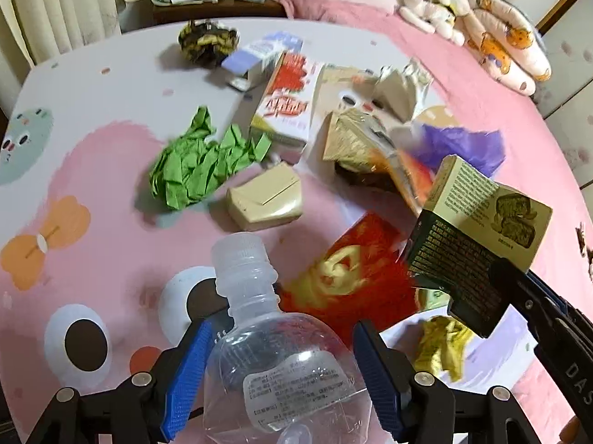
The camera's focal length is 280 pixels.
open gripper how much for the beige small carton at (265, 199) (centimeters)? 4.1
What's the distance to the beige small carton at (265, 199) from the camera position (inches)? 7.9
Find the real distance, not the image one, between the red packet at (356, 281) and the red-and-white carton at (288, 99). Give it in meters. 0.166
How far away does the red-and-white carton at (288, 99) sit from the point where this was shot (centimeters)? 21.8
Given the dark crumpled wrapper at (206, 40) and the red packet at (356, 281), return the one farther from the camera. dark crumpled wrapper
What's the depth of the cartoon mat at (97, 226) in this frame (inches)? 7.5
